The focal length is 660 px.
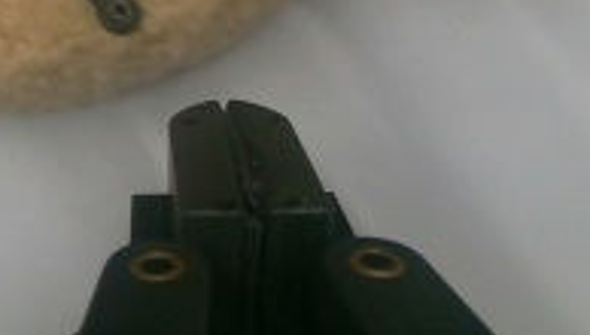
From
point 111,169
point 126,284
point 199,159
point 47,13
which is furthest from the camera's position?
point 111,169

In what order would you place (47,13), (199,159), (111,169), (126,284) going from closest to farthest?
1. (126,284)
2. (199,159)
3. (47,13)
4. (111,169)

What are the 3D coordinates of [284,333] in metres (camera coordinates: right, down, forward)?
(-0.002, 0.019, 0.081)

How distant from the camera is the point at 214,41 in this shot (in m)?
0.119

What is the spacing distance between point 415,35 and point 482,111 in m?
0.022

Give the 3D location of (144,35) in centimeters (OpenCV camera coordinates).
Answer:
(-2.6, -2.3, 11.0)

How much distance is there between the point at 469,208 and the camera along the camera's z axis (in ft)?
0.492

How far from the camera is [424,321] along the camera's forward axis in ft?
0.214

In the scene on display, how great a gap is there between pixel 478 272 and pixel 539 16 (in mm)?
59

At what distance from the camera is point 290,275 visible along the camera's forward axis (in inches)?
3.14

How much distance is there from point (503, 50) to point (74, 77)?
0.312 feet

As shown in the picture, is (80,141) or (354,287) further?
(80,141)

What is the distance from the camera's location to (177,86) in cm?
13.1

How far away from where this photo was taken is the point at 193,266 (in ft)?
0.231

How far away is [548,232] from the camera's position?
15.2cm

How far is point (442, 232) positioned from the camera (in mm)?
148

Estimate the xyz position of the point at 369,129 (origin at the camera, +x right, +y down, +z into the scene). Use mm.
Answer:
(15, -9, 149)

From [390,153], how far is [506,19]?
4.1 centimetres

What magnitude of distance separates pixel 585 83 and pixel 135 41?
101 millimetres

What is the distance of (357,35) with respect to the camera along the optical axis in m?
0.152

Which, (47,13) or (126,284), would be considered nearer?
(126,284)

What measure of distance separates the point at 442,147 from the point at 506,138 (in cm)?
1.4

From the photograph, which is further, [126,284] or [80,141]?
[80,141]
